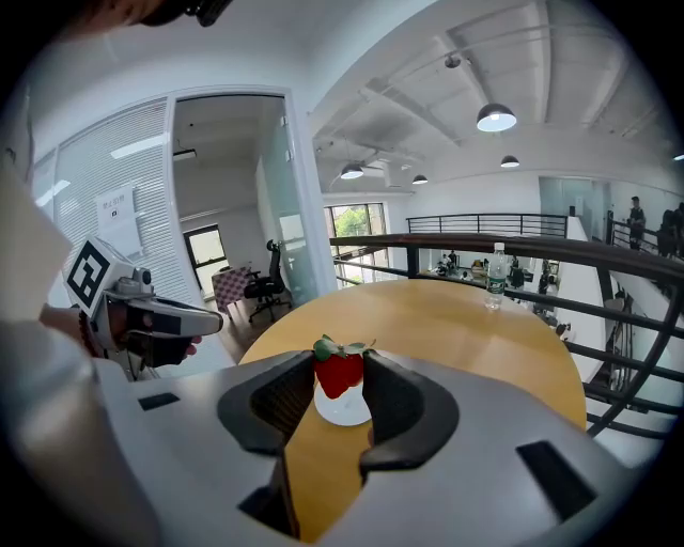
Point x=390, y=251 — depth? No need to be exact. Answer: ~6.9 meters.
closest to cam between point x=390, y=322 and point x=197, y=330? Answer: Point x=197, y=330.
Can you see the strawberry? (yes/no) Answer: Yes.
